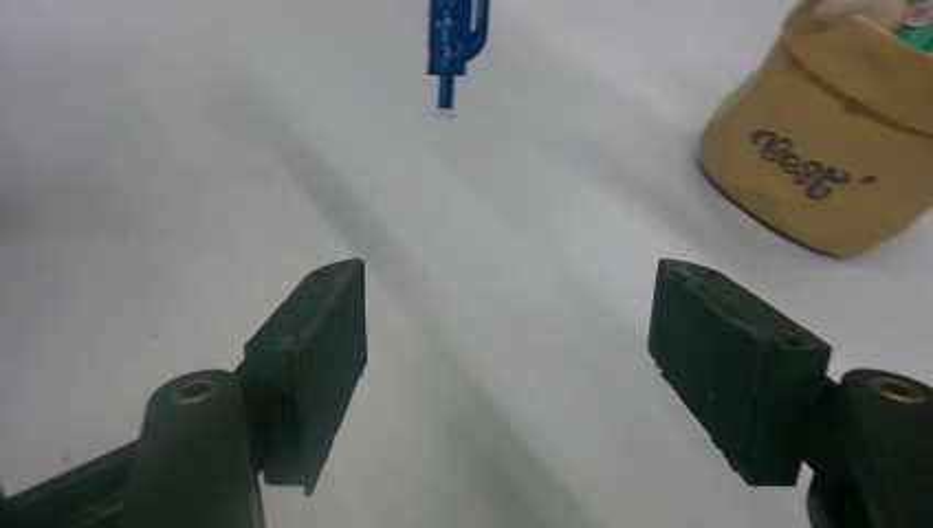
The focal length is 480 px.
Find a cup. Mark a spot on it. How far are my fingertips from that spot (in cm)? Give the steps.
Where the fingertips would meet: pixel (503, 290), depth ≈ 11.2 cm
Cup: pixel (830, 141), depth ≈ 15.2 cm
Forward = object depth - fingertip depth = 15.2 - 11.2 = 4.0 cm
Right of the fingertips ≈ 10.8 cm
Down from the fingertips ≈ -4.5 cm
Straight-line distance = sqrt(forward^2 + right^2 + down^2) = sqrt(4.0^2 + 10.8^2 + (-4.5)^2) = 12.4 cm
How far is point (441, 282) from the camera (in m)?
0.175
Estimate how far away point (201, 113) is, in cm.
22.5
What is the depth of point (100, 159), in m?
0.208
